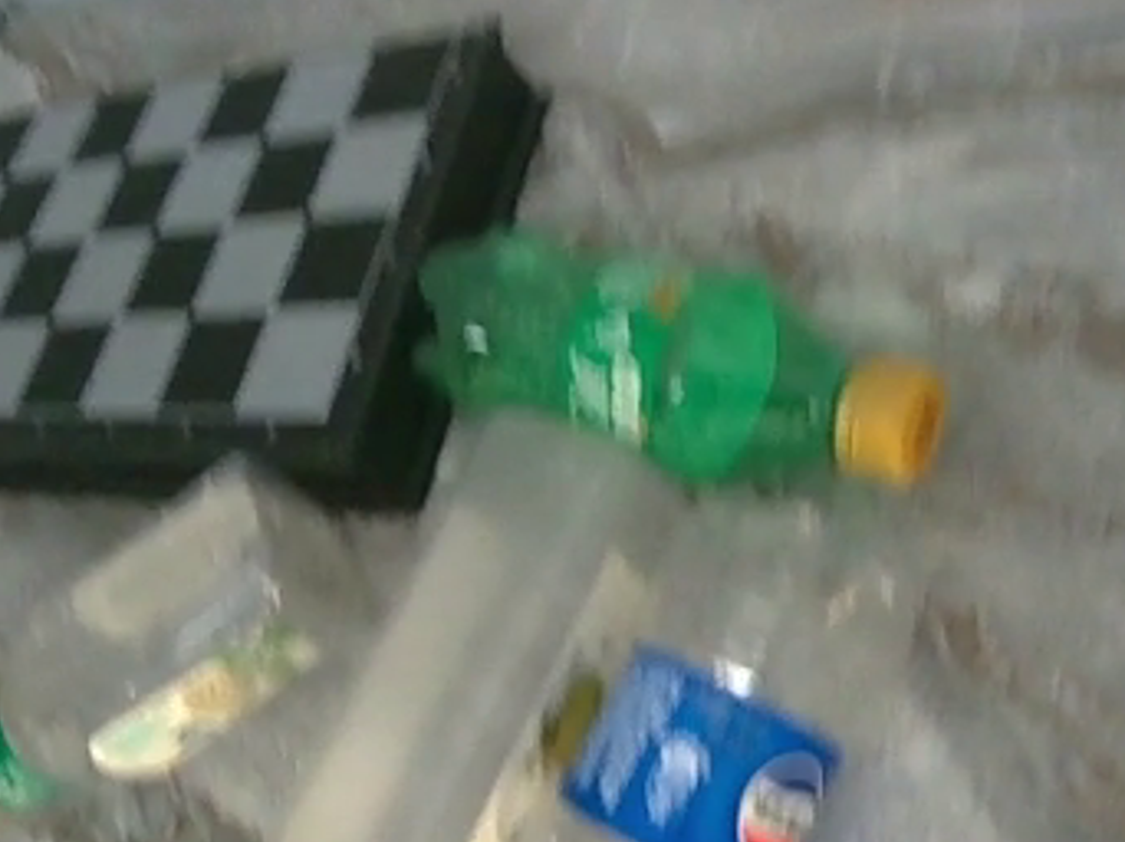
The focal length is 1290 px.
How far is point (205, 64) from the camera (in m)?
0.63
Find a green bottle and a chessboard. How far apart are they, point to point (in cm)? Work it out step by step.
Green bottle: pixel (682, 360), depth ≈ 33.4 cm
Chessboard: pixel (120, 291), depth ≈ 49.6 cm
Difference across the image ≈ 20.6 cm
Depth difference = 49.6 - 33.4 = 16.2 cm
Total distance = √(difference across the image² + depth difference²) = √(20.6² + 16.2²) = 26.2 cm
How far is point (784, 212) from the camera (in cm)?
41.5
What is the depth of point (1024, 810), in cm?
30.0
